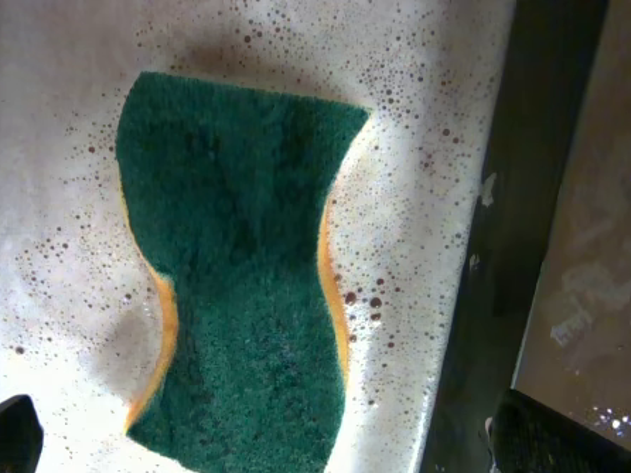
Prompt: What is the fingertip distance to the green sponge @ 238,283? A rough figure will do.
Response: About 41 millimeters.

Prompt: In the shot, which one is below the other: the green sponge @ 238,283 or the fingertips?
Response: The fingertips.

